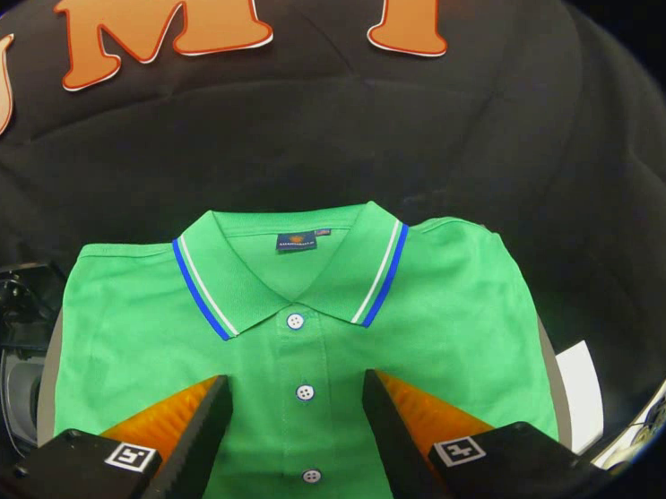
Say which is more distant from the camera: the green polo shirt seen at (298, 346) or the spot at pixel (229, 277).
=> the spot at pixel (229, 277)
Please report the distance between the lens and the spot at pixel (288, 148).
=> roughly 541 mm
Quick check: how far is the spot at pixel (206, 339) from the green polo shirt seen at (298, 346)?
=> roughly 55 mm
Depth to the spot at pixel (183, 184), please.
=> roughly 532 mm
Quick one: the spot at pixel (209, 262) nearer the lens than the spot at pixel (206, 339)? Write 1 for yes and 0 for no.
=> 0
